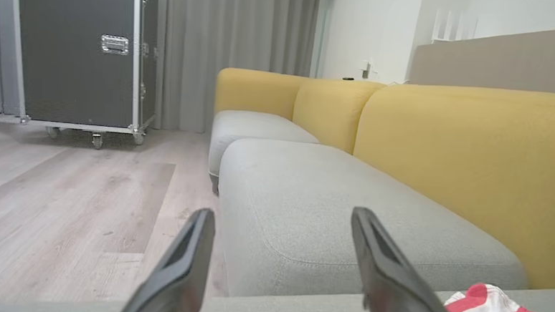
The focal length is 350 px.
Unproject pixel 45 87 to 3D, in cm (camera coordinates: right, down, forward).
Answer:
(-146.4, -43.1, 225.4)

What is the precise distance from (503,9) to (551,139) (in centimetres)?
119.2

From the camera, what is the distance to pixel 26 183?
1629 mm

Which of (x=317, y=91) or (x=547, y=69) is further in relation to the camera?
(x=317, y=91)

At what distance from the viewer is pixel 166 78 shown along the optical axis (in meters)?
3.426

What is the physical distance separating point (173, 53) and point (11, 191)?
86.70 inches

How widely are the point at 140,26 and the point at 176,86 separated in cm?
115.4

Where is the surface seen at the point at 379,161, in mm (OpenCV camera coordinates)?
(419, 24, 1435)

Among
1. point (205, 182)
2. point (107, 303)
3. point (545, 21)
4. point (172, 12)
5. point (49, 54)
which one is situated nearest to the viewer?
point (107, 303)

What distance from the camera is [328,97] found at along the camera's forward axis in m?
2.064

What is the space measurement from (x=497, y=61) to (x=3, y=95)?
371.8 centimetres

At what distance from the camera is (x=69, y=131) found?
277.2 centimetres

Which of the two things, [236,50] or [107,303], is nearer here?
[107,303]

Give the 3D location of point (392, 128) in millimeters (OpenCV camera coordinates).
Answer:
(449, -105, 1380)

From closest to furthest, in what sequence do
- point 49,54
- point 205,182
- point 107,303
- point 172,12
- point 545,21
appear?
point 107,303, point 545,21, point 205,182, point 49,54, point 172,12

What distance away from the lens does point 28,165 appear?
1.881m

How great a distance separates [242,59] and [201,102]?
573 millimetres

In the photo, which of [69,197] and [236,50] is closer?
[69,197]

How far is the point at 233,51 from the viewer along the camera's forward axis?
3501 millimetres

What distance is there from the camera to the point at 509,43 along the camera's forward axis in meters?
1.264

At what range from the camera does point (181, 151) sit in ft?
8.622

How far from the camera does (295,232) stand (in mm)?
640

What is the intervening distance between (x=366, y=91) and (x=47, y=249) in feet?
4.743
